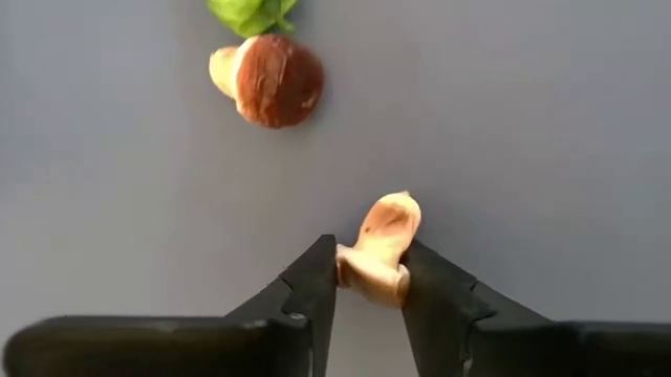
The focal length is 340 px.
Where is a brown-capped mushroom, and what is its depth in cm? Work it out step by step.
Location: (266, 72)
Endpoints: (242, 43), (306, 117)
Size in the image = sqrt((306 - 242)**2 + (117 - 43)**2) = 98 px
Real size ~ 2.6 cm
Depth = focal length * real size / size in the image = 340 * 2.6 / 98 = 9.0 cm
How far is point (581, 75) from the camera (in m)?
0.100
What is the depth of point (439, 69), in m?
0.106
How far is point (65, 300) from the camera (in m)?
0.140
